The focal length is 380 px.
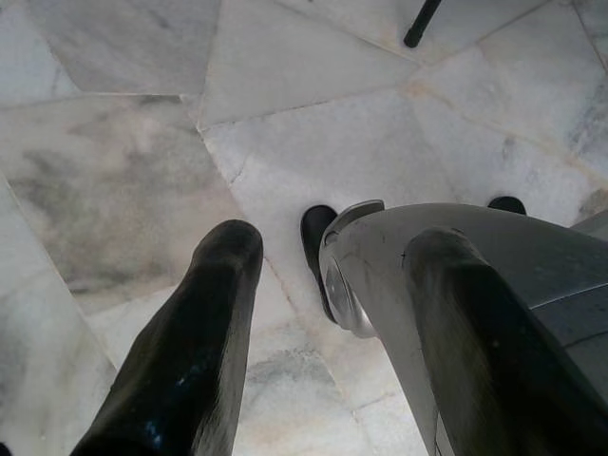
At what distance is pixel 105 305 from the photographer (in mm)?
591

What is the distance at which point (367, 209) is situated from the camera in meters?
0.294

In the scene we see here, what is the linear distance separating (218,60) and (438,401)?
1.931ft

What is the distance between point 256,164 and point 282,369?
0.323 m

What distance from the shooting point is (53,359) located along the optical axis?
594mm

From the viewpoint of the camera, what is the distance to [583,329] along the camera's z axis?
0.309ft

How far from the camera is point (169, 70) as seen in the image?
0.571 m

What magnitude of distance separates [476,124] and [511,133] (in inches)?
2.30

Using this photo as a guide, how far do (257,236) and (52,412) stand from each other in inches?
27.02

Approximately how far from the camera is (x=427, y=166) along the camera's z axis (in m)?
0.592

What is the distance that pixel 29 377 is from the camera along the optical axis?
0.594m

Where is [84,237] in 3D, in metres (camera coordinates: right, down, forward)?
(-0.330, 0.011, 0.585)

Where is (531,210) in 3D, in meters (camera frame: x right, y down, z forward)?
(0.371, -0.033, 0.599)

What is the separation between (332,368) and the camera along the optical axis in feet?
2.001

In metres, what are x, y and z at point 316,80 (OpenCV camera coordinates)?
(0.027, -0.230, 0.579)

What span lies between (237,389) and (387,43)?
0.614 m

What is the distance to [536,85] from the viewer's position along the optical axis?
0.587m

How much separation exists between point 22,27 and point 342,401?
2.473ft
